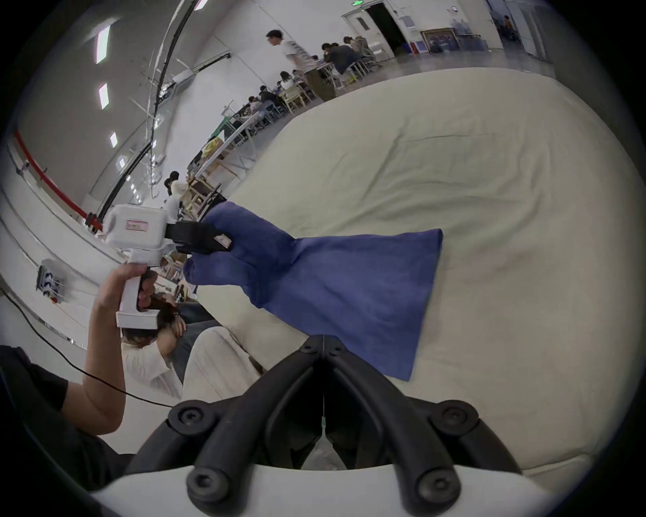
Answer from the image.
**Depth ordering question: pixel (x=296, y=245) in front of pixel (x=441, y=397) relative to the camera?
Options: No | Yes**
No

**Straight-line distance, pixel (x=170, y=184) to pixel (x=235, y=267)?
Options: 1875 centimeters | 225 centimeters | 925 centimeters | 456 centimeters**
456 centimeters

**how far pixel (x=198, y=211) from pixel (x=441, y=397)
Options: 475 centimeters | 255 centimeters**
255 centimeters

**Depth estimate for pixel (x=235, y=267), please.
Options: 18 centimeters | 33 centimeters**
33 centimeters

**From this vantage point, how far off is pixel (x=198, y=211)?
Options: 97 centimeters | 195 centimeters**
195 centimeters

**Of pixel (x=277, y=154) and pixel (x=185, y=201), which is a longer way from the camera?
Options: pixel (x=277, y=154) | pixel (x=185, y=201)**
pixel (x=185, y=201)

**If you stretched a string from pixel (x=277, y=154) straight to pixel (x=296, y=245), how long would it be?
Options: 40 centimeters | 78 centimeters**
78 centimeters

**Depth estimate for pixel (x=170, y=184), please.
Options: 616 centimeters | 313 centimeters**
313 centimeters

